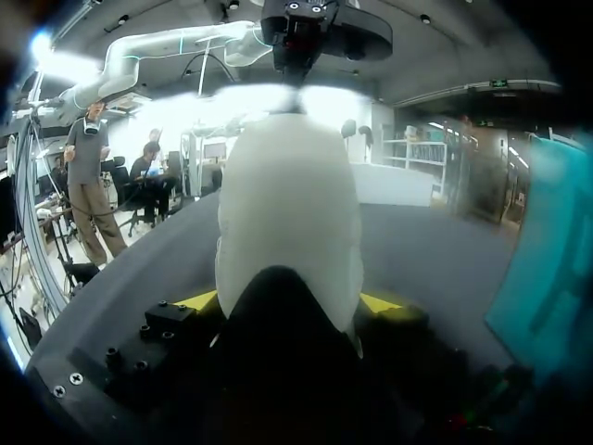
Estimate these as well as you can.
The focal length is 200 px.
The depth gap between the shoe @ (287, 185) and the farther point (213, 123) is 155.3 cm.
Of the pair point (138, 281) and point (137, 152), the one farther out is point (137, 152).
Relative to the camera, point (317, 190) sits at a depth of 7.4 cm.
